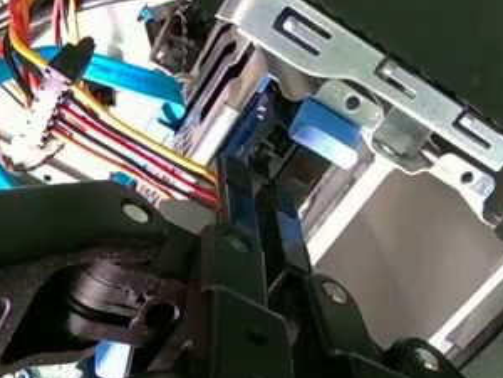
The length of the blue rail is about 0.017 m.
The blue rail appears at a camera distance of 0.153 m.
